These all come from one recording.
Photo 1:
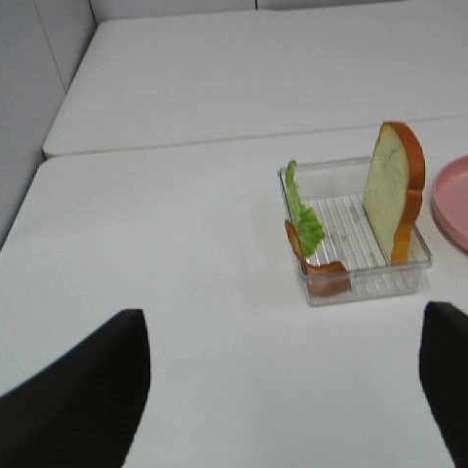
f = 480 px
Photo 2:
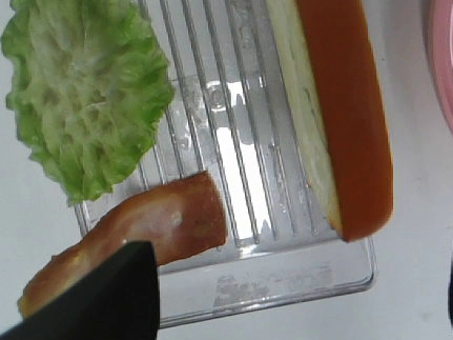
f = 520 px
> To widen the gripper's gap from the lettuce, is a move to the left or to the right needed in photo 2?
Right.
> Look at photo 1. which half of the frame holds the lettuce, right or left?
Right.
